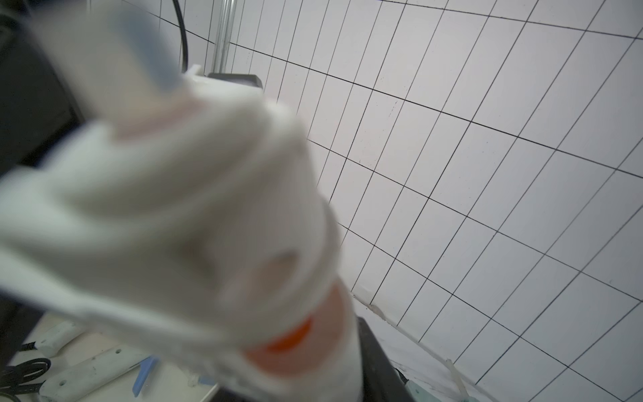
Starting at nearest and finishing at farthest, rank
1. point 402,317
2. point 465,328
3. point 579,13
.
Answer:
point 579,13 < point 465,328 < point 402,317

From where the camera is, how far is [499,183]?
430 millimetres

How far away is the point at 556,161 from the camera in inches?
15.09

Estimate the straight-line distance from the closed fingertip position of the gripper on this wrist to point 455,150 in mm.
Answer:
497

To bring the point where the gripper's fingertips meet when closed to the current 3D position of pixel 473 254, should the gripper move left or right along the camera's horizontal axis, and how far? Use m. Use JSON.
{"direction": "right", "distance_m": 0.336}

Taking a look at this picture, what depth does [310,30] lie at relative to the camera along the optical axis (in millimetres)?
565

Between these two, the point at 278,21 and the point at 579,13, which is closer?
the point at 579,13

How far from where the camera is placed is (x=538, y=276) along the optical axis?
415 mm

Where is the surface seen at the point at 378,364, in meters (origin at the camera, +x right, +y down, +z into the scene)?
(0.020, 0.046, 0.068)

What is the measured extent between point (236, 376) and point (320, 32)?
65.9 cm

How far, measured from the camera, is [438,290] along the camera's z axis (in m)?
0.516

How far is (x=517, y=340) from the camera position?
0.451m

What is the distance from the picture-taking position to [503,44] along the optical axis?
1.344 feet

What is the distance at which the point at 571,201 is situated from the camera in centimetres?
37.7

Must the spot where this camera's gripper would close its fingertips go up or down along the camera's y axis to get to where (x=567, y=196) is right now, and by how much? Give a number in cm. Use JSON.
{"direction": "up", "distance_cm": 5.8}

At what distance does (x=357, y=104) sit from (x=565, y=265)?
49.7 cm

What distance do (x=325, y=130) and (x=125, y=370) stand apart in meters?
0.572

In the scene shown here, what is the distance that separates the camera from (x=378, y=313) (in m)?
0.585

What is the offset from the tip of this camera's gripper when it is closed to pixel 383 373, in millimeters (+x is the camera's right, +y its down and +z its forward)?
(20, -4, -30)

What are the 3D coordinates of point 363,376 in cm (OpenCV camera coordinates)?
(1.5, 4.8, 6.6)

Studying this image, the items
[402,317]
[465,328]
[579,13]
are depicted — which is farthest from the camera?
[402,317]

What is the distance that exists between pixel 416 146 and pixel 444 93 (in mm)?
110

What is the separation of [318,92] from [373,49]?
15.8cm

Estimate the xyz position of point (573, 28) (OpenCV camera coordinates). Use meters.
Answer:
(0.418, -0.258, 0.361)

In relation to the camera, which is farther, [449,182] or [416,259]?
[416,259]

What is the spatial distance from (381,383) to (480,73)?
0.551m

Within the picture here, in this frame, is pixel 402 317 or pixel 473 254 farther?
pixel 402 317
